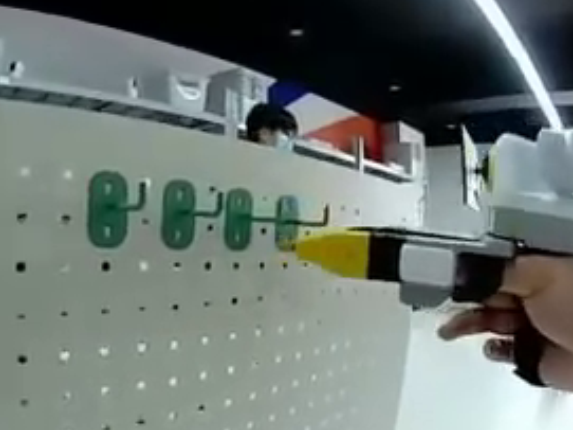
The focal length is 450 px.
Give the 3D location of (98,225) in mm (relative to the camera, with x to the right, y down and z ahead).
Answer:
(-107, 5, 241)

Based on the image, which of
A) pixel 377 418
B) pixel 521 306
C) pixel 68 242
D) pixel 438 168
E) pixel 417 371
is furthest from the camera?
pixel 438 168

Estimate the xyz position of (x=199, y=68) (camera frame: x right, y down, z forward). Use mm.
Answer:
(-640, -1163, 3368)

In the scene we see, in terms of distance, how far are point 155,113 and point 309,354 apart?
245.2cm

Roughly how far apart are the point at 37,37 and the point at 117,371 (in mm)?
2884

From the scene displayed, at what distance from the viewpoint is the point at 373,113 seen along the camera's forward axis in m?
4.852

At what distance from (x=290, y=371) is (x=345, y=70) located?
3.923m

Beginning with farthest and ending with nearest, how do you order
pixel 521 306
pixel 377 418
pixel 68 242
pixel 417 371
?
1. pixel 417 371
2. pixel 377 418
3. pixel 521 306
4. pixel 68 242

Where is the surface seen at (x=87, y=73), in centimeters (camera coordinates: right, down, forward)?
(-126.5, -97.9, 266.3)

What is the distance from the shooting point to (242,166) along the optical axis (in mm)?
324

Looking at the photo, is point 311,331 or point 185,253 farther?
point 311,331

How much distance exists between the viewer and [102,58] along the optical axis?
274.7 cm

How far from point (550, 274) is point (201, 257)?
0.739 ft

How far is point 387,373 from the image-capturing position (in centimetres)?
49.9

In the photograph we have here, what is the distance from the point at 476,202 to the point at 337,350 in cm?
202.9

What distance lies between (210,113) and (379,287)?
8.274 feet

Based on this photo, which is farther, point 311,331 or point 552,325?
point 311,331

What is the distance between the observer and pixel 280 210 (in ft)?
1.163

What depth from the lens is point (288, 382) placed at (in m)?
0.364

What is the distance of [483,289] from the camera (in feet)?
0.802

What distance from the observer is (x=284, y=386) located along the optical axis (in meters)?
0.360

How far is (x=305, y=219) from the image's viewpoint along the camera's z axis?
37.8cm

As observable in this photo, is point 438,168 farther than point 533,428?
Yes
